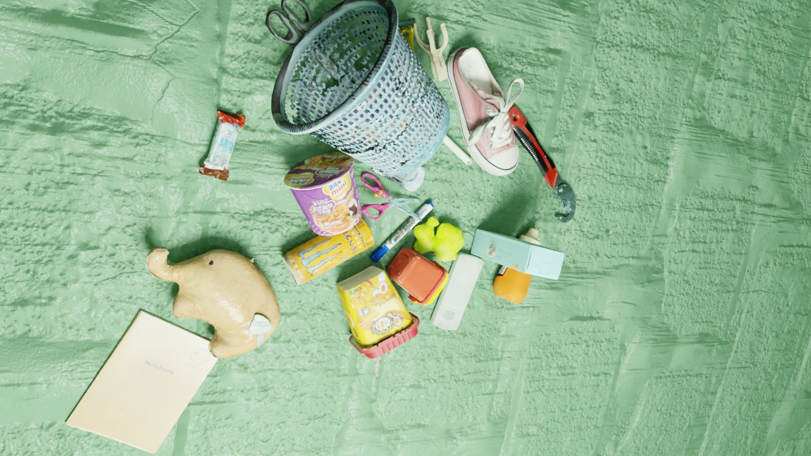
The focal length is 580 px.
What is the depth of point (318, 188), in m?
0.858
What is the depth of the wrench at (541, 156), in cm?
110.8
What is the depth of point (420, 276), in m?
0.975
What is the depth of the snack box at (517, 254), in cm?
103.5
